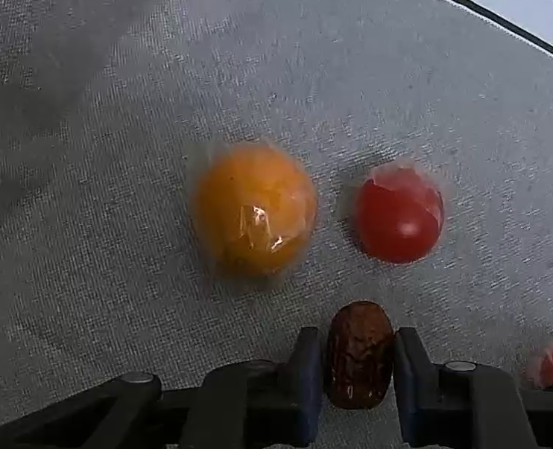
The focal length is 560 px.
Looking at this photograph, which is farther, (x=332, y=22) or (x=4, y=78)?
(x=332, y=22)

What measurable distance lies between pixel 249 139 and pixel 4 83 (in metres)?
0.088

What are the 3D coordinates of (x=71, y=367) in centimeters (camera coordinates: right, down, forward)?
(-6.7, 4.6, 16.7)

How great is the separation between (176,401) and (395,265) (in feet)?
0.365

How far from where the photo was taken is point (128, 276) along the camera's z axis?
179 mm

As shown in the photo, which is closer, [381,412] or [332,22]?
[381,412]

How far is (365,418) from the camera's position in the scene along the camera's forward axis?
172 mm

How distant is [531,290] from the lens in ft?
0.628

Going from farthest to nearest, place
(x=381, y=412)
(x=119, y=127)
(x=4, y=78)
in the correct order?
(x=119, y=127) > (x=381, y=412) > (x=4, y=78)

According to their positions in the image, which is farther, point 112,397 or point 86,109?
point 86,109

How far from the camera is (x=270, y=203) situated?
156 mm

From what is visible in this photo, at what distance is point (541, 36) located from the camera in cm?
23.1

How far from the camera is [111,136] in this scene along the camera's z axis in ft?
0.628

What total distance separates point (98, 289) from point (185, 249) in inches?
1.28

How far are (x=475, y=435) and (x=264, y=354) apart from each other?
106 millimetres

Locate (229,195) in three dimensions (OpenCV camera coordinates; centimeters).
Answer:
(-1.3, -0.8, 15.7)

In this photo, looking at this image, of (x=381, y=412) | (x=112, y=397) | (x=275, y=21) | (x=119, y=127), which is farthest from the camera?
(x=275, y=21)

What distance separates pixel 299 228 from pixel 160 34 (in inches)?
3.95

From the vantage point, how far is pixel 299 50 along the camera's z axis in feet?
0.695

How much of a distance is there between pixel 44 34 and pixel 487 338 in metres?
0.180

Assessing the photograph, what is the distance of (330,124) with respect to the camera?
0.203 m

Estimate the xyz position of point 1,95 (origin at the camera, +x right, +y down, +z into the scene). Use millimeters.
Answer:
(-84, -37, 149)

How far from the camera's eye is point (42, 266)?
17.6cm
